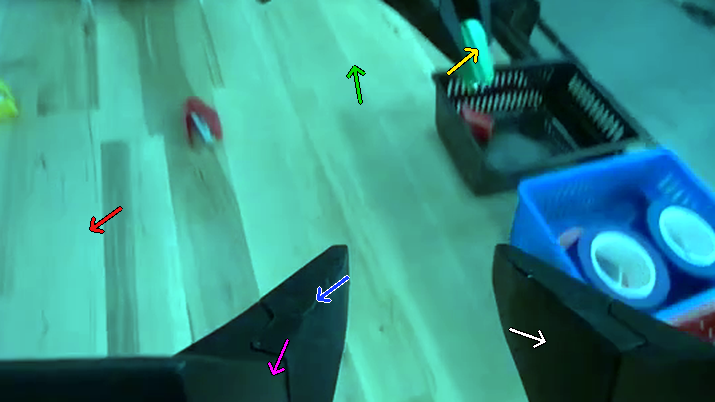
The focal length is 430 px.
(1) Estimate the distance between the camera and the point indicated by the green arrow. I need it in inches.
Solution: 16.9
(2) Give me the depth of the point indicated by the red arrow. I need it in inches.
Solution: 11.8
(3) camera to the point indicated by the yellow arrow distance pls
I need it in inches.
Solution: 9.4
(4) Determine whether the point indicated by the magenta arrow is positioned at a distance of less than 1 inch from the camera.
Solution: Nope.
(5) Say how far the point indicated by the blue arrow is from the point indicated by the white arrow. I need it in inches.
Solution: 1.7
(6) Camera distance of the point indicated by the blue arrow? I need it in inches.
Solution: 3.0
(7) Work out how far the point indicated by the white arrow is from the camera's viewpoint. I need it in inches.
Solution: 3.1
